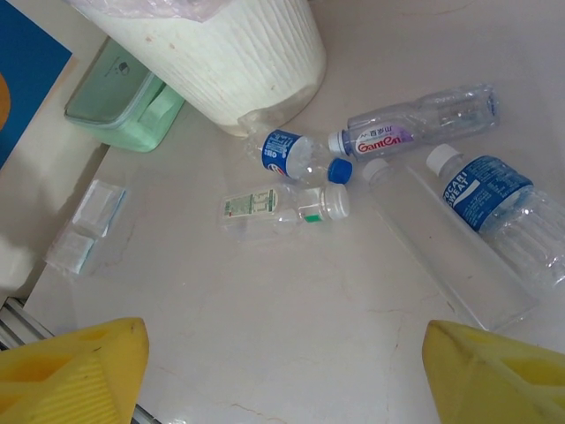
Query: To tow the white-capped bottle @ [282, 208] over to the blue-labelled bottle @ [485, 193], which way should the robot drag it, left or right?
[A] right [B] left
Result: A
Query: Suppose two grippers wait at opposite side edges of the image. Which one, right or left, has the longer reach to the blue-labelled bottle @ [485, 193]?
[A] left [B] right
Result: A
